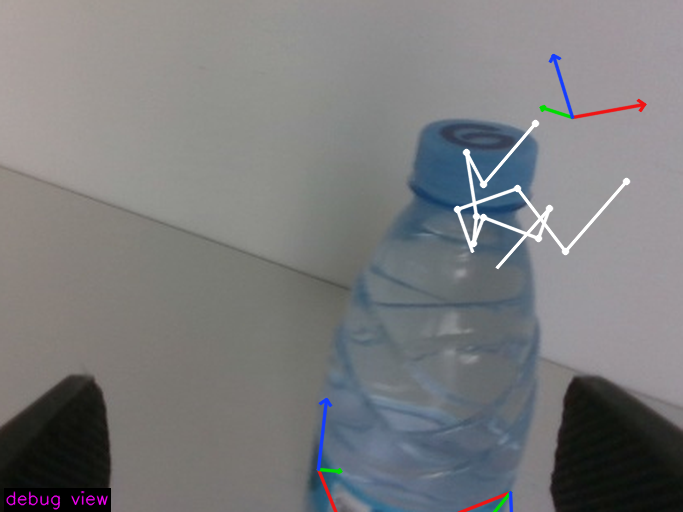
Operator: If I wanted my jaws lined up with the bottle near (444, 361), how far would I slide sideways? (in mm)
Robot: right 33 mm
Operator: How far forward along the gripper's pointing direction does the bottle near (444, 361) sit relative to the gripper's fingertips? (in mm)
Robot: approx. 77 mm
